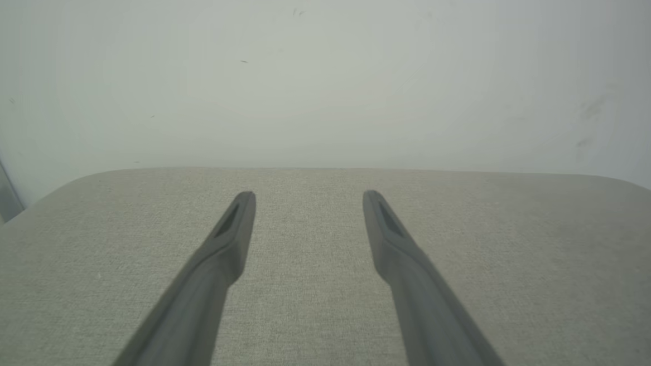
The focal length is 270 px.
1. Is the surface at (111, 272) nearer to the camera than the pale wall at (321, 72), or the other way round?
The surface at (111, 272)
